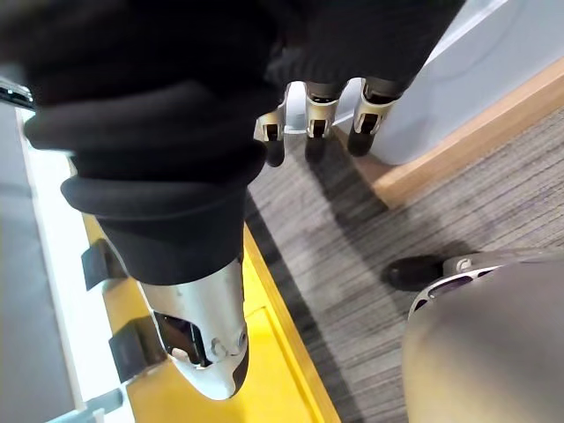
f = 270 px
> Distance of point [489, 362] from the lens?
about 136 mm
> When you look at this picture and think about how far things are from the camera, which would you say is nearer, point [147, 239] or point [227, 407]?
point [147, 239]
> Where along the depth axis is point [143, 349], counting from the camera?
about 568 mm
> is the camera less than 240 mm away from point [395, 384]
Reply YES or NO.
NO
> Estimate the camera's range to point [333, 223].
about 635 mm
> How far is point [496, 400] from me, looking through this camera?
about 117 mm
> Between point [496, 400] and point [395, 384], how far is it?
about 523 mm
